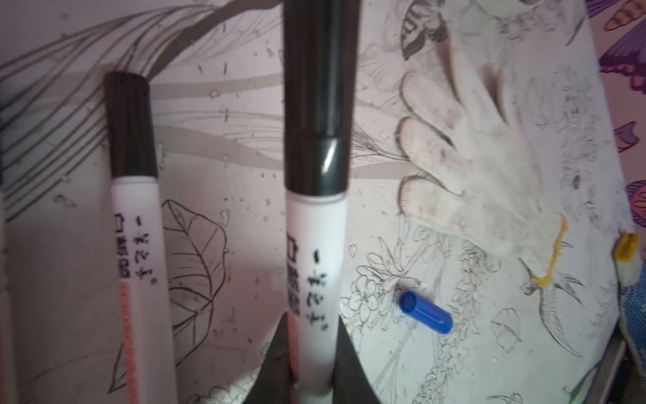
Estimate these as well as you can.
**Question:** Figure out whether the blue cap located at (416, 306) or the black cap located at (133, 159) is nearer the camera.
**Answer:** the black cap

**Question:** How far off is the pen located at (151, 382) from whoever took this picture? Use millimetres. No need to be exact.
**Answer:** 75 mm

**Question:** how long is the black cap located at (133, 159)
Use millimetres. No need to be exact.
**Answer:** 34 mm

